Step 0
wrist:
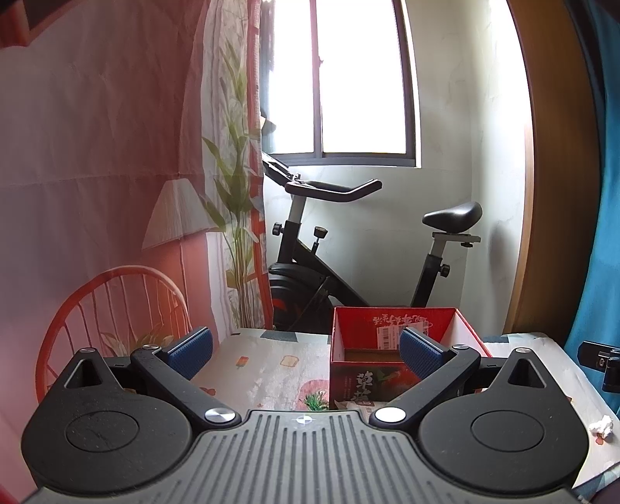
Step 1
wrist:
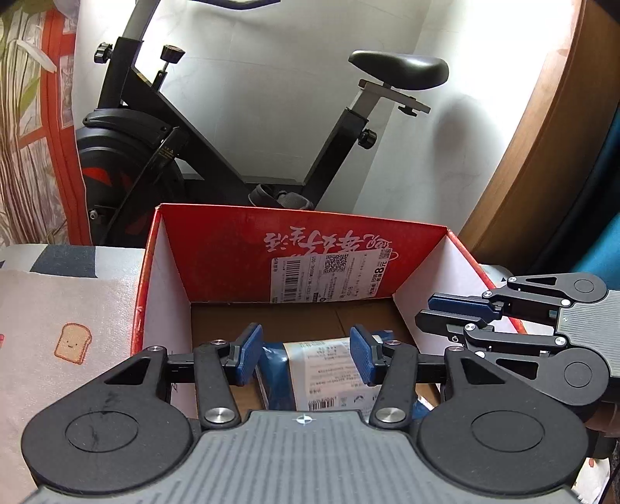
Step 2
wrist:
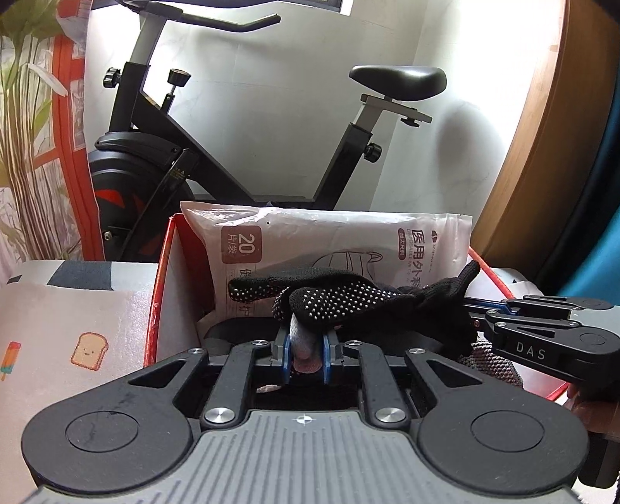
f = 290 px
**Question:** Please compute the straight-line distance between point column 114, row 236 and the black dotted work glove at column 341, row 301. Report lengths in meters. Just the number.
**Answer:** 0.79

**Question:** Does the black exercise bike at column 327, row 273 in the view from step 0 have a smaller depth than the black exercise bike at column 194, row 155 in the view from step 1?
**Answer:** Nope

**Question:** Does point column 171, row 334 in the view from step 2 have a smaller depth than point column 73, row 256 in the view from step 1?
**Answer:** Yep

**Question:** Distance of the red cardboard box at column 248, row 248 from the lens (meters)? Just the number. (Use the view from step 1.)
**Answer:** 0.26

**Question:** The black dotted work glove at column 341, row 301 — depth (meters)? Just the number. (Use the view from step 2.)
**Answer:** 0.14

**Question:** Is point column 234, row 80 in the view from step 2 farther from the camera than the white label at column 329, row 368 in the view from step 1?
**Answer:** Yep

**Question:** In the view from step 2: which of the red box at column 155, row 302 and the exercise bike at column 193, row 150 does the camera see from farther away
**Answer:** exercise bike

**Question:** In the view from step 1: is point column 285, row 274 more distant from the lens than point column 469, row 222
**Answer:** Nope

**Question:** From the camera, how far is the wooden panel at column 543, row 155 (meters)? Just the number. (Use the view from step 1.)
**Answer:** 0.41

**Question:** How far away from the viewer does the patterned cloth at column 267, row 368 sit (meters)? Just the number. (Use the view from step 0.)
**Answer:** 0.66

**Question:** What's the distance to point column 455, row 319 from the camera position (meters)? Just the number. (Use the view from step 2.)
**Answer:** 0.19

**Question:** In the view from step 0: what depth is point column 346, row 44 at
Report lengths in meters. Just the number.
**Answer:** 1.27

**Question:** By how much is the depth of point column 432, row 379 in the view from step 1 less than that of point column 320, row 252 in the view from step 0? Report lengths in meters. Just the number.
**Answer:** 1.37

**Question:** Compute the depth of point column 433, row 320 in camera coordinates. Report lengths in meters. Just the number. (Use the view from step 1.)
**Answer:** 0.20

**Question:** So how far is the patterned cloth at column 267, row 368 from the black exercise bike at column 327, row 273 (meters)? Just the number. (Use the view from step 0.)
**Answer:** 0.60

